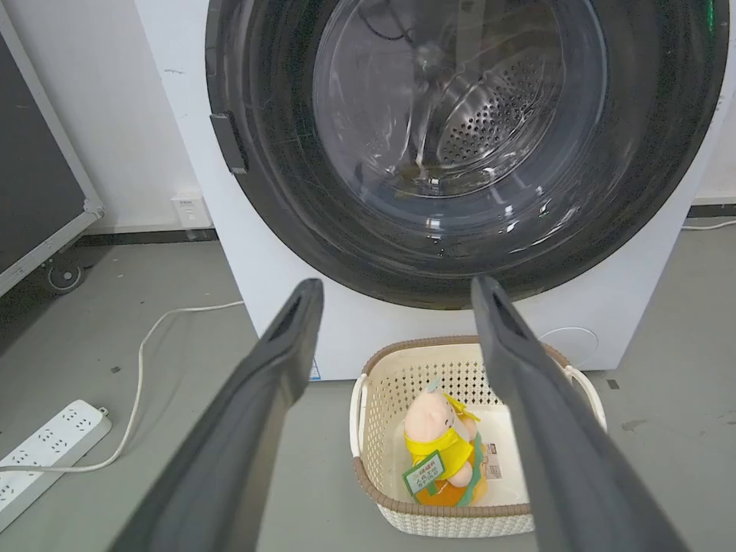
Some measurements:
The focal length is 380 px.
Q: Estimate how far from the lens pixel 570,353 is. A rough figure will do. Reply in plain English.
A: The estimated depth of pixel 570,353 from the camera is 23 inches.
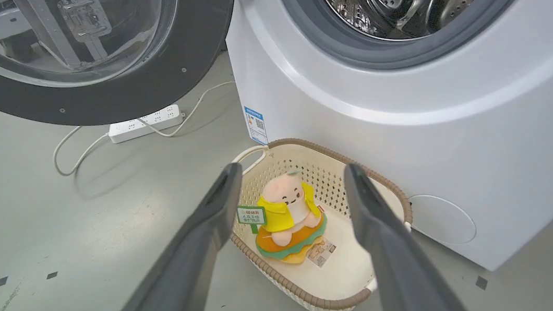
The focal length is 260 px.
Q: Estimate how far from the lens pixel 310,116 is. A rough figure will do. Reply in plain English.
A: The estimated depth of pixel 310,116 from the camera is 19 inches.
